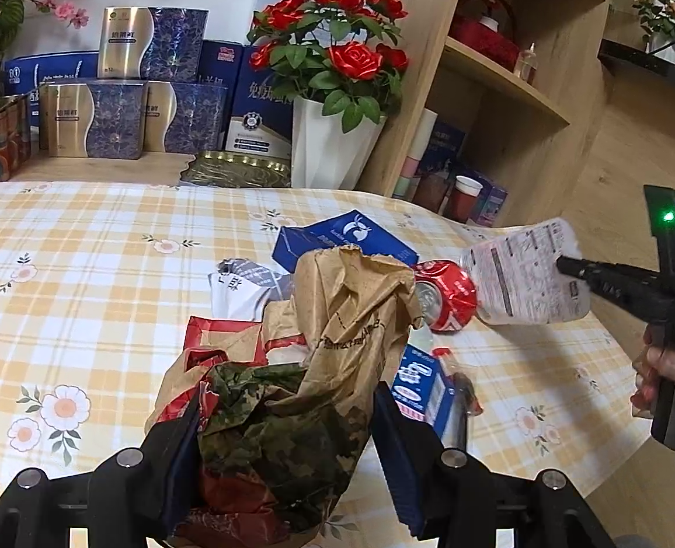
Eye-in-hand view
Depth of the point at x=503, y=466 from the viewer in centimetres? No need to be exact.
27 cm.

Say the depth of the point at x=64, y=444. I need it in centimetres. No need to be exact.
16 cm.

Which has more distance from the camera: the point at x=184, y=31 or the point at x=195, y=481?
The point at x=184, y=31.

Figure out whether the point at x=72, y=93 or the point at x=297, y=486 is nearer the camera.
The point at x=297, y=486.

From the camera, how far is the point at x=345, y=16 in centimetres? No need to be exact.
45 cm.

